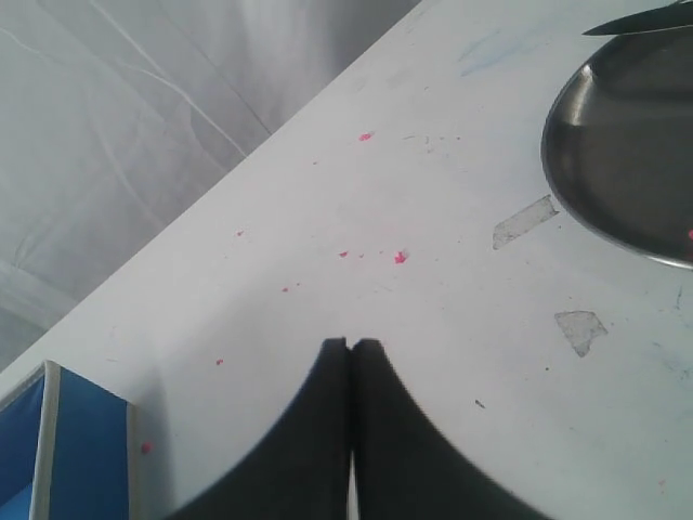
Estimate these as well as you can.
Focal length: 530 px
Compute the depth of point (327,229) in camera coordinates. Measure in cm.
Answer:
49.6
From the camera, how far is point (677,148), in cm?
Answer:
35.3
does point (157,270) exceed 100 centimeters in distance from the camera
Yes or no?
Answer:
No.
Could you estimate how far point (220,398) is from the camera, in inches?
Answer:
16.8
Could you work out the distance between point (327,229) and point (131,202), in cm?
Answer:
35.2
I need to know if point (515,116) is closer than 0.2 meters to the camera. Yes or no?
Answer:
No.
